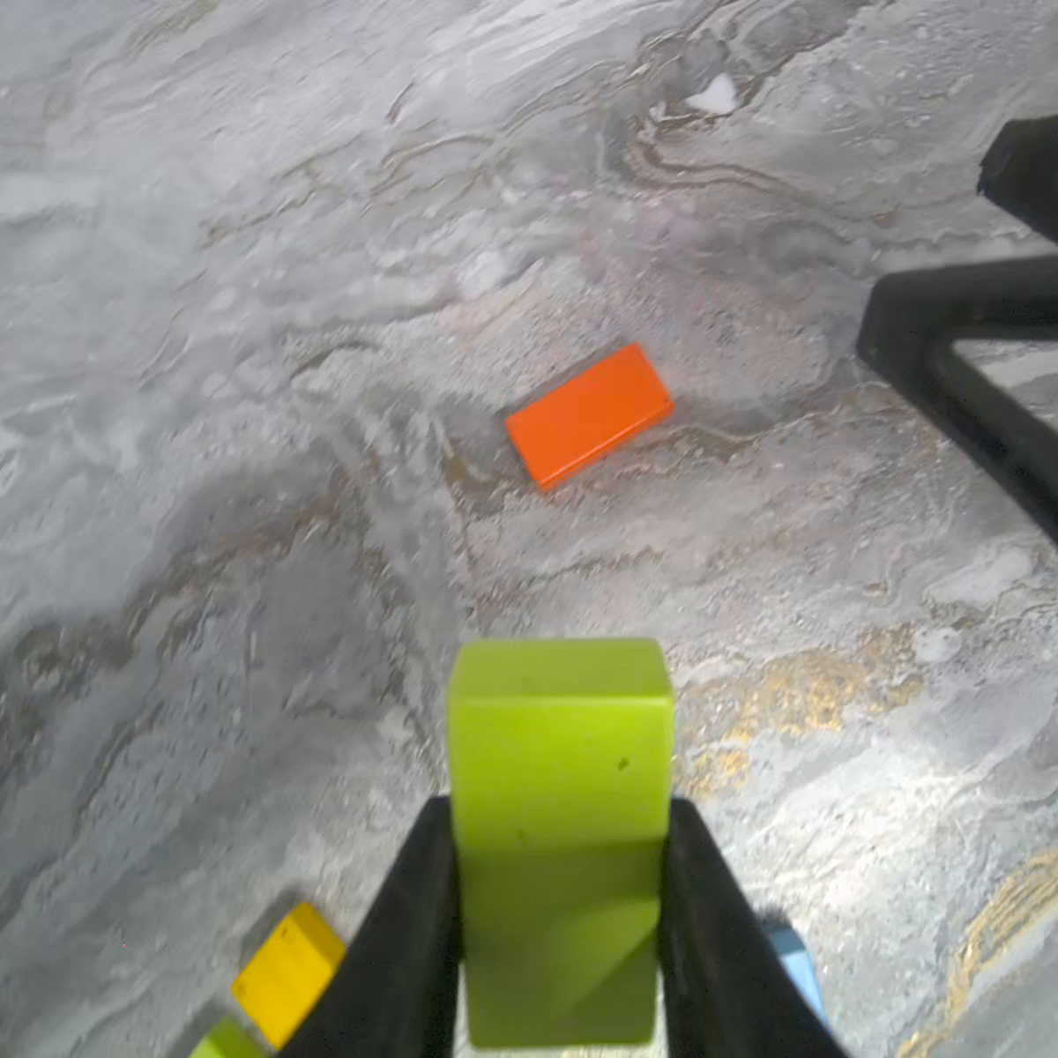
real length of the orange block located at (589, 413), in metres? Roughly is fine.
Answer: 0.06 metres
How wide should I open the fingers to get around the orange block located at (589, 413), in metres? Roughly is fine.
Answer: 0.03 metres
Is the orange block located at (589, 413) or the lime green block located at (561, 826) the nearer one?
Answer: The lime green block
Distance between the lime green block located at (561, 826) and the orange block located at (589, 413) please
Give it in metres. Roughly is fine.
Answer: 0.16 metres
